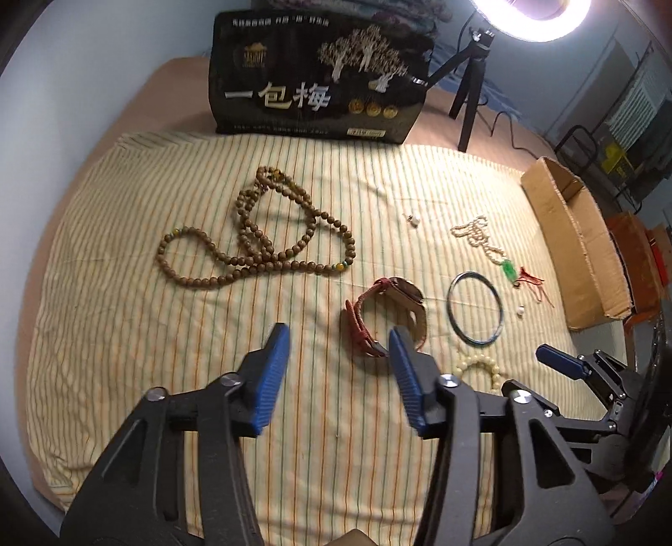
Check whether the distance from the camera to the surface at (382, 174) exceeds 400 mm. no
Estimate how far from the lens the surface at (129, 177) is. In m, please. 0.199 m
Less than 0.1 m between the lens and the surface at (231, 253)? no
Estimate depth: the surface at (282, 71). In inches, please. 8.0 in
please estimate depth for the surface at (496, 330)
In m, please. 0.206 m
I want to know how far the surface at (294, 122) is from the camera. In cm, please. 25.0 cm
